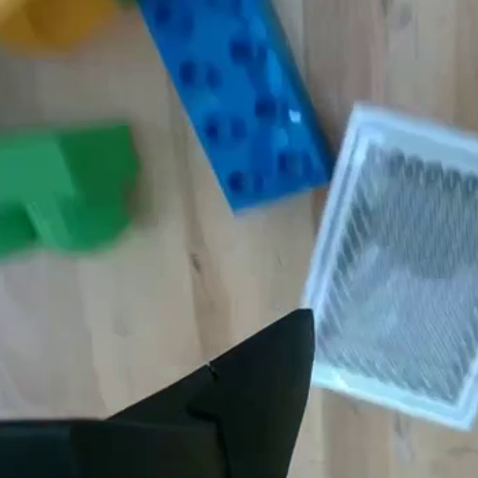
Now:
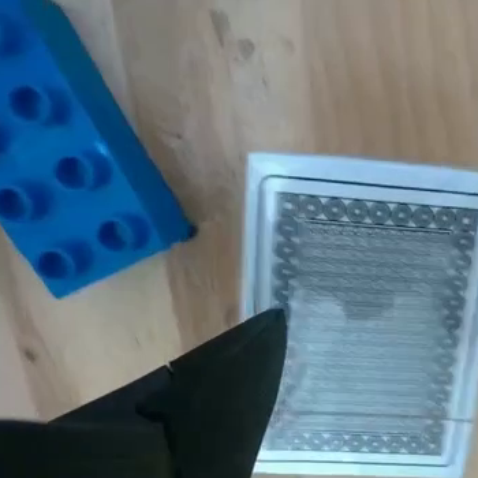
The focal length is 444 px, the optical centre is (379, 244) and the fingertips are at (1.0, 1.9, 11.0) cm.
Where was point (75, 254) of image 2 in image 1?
[256, 176]
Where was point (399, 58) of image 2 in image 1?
out of view
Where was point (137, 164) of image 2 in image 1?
[306, 108]
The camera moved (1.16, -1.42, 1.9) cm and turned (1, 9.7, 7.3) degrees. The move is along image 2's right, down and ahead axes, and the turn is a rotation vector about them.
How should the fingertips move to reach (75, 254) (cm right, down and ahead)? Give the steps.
In image 1: (256, 176)
Lens distortion: small
With the camera's turn undone = (256, 176) rotated by (-1, -9.7, -7.3) degrees = (163, 202)
Disparity in x = 163 - 75 = 88 px
Pixels from centre = 163 - 379 = -216 px
Depth = (focal length · move right - pixels from centre · move ahead) / disparity = (444 · 1.16 - (-216) · 1.9) / 88 = (515.04 - (-410.4)) / 88 = 925.44 / 88 = 10.5 cm
Right of the camera = (x - centre x) · depth / focal length = (75 - 379) · 10.5 / 444 = -7.2 cm
Down from the camera = (y - centre y) · depth / focal length = (254 - 244) · 10.5 / 444 = 0.2 cm
From the fingertips = (right, down, depth) - fingertips = (-7.2, 0.2, 10.5) - (1.0, 1.9, 11.0) = (-8.2, -1.7, -0.5) cm
Between the fingers? no
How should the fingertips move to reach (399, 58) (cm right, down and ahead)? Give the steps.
In image 1: out of view, so can't triangulate
Depth ≈ 11.6 cm
Right of the camera = (x - centre x) · depth / focal length = (399 - 379) · 11.6 / 444 = 0.5 cm
Down from the camera = (y - centre y) · depth / focal length = (58 - 244) · 11.6 / 444 = -4.9 cm
From the fingertips = (right, down, depth) - fingertips = (0.5, -4.9, 11.6) - (1.0, 1.9, 11.0) = (-0.5, -6.8, 0.6) cm
Between the fingers? no
